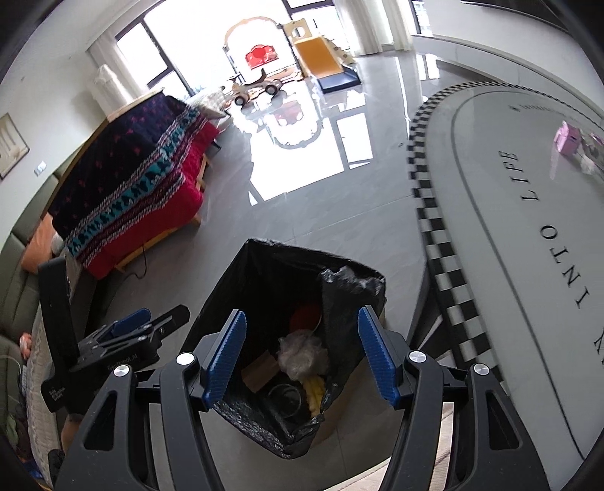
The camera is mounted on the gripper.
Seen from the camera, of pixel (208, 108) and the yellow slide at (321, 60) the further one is the yellow slide at (321, 60).
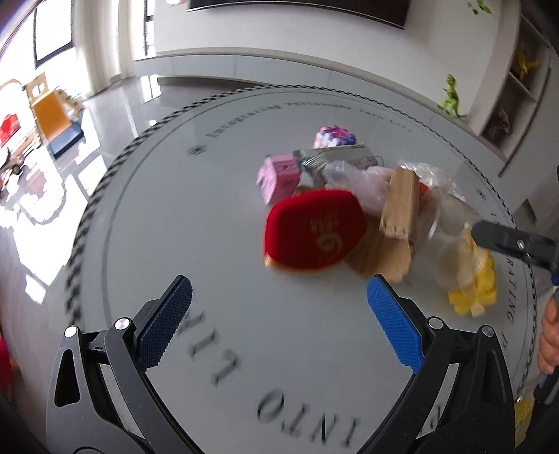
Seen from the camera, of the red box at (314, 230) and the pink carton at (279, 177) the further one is the pink carton.
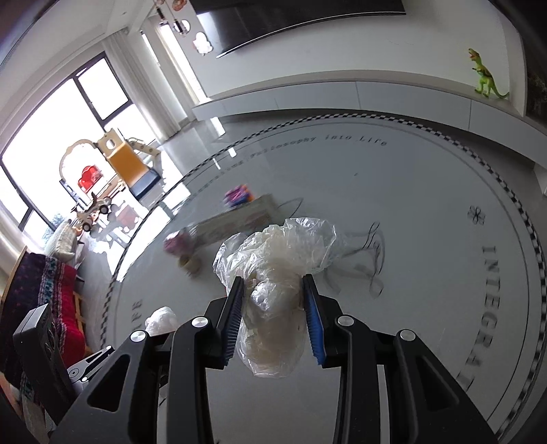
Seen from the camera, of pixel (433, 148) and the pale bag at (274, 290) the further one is pixel (433, 148).
